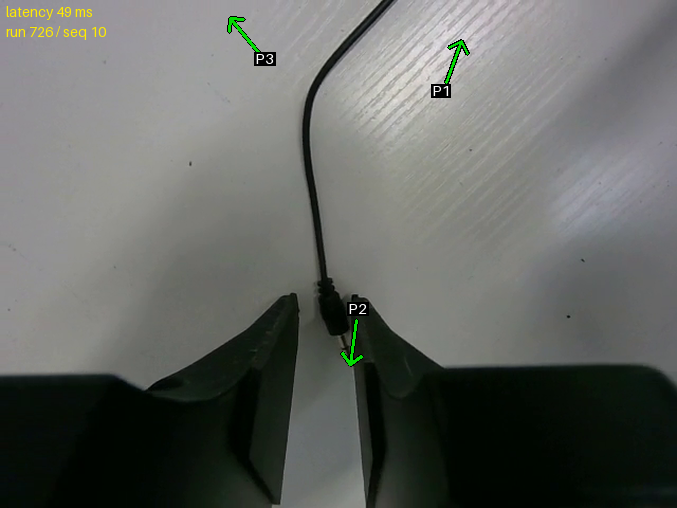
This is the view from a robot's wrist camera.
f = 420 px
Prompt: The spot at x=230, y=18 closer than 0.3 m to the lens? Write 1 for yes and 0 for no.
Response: 1

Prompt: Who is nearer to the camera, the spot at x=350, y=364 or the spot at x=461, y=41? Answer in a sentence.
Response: Looking at the spot at x=350, y=364 and the spot at x=461, y=41, what sits nearer the lens is the spot at x=461, y=41.

